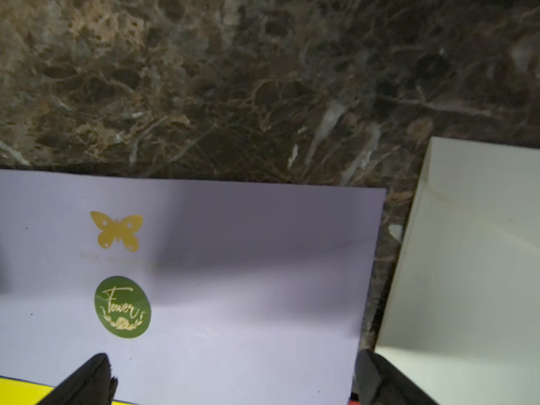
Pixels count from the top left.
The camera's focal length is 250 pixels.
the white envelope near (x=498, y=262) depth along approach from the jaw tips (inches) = 0.7
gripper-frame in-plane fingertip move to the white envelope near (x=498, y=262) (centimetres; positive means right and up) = 10.2, 3.2
